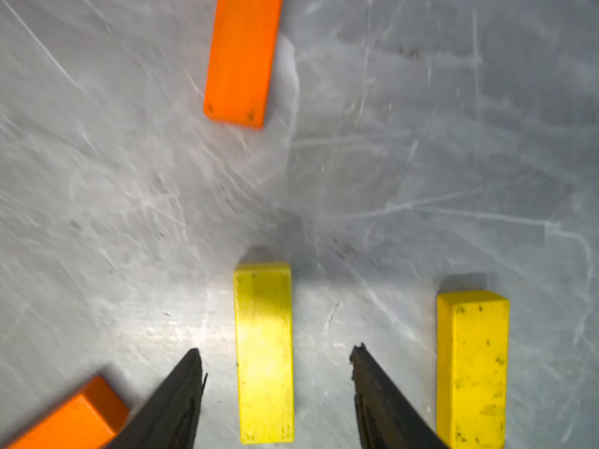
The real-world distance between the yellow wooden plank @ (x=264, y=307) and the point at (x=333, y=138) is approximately 3.5 in.
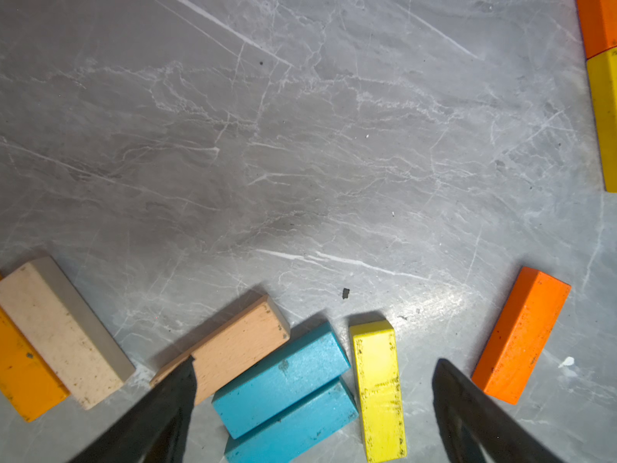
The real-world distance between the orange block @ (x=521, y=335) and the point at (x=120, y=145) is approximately 11.6 in.
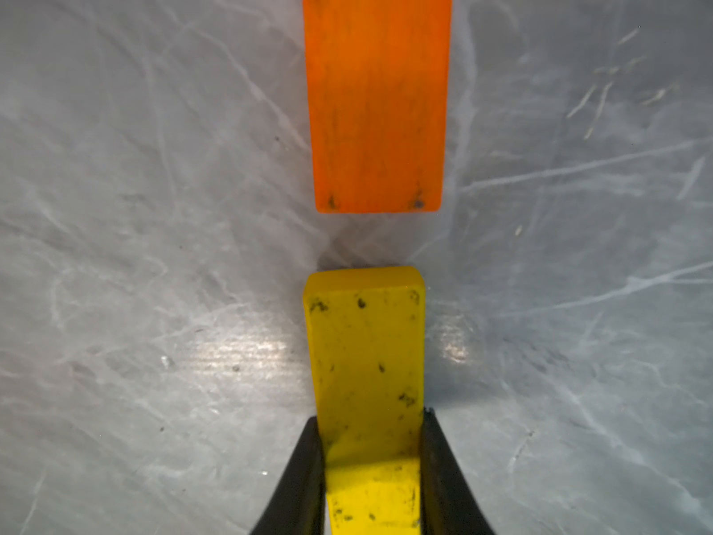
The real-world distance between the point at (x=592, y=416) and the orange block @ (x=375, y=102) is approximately 4.8 in.
